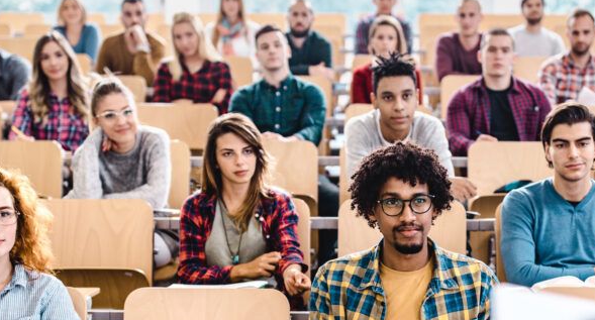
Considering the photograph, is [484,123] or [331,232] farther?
[484,123]

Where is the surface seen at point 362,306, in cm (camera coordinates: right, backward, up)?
(17, -268, -39)

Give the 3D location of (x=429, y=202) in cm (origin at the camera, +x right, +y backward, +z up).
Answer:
(38, -287, -12)

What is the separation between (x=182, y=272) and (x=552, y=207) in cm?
129

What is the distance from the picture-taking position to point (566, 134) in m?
3.37

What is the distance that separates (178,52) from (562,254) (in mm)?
3504

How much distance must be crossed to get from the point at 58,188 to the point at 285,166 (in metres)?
1.01

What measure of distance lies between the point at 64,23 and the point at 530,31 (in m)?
3.76

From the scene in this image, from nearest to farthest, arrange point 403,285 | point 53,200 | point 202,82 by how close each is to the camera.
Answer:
point 403,285 < point 53,200 < point 202,82

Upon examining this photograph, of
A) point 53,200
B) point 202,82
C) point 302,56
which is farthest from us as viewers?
point 302,56

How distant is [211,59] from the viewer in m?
6.26

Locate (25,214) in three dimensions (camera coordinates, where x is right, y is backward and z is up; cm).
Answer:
(-77, -293, -15)

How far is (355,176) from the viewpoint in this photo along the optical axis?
308 centimetres

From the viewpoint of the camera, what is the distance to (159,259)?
13.1ft

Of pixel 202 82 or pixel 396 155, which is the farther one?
pixel 202 82

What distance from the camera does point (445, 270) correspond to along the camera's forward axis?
2693 millimetres

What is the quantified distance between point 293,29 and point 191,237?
4427mm

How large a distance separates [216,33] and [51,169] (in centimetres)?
365

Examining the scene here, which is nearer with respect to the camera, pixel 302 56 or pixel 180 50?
pixel 180 50

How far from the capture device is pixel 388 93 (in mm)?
4507

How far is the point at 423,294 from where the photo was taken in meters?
2.70

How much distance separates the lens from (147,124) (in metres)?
5.51

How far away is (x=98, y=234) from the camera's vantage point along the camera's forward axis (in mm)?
3690
